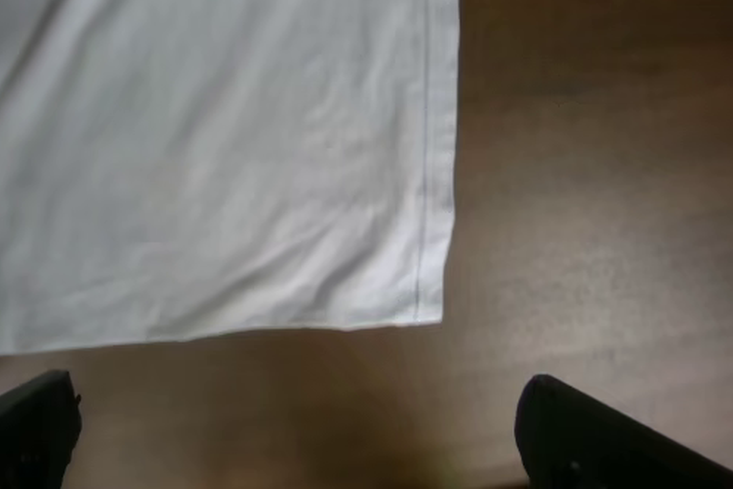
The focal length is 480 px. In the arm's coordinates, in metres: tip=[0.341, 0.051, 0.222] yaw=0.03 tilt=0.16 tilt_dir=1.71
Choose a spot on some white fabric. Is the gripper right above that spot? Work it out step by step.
White fabric: pixel (143, 138)
Spot straight below the gripper: (305, 182)
Offset right in the picture ≈ -0.107 m
Offset up in the picture ≈ 0.028 m
Picture right, in the arm's axes = (cos(yaw), sin(yaw)) = (cos(0.03), sin(0.03)) = (1.000, 0.030)
Picture up, in the arm's axes = (-sin(yaw), cos(yaw)) = (-0.030, 1.000)
Move = offset right × picture right + offset up × picture up = -0.107 × (1.000, 0.030) + 0.028 × (-0.030, 1.000) = (-0.108, 0.025) m
New position = tip + move = (0.341, 0.051) + (-0.108, 0.025) = (0.233, 0.076) m
Distance to move = √((-0.108)² + 0.025²) = 0.111 m
Lined up (within 0.02 m)? 0.111 ≥ 0.02, so no
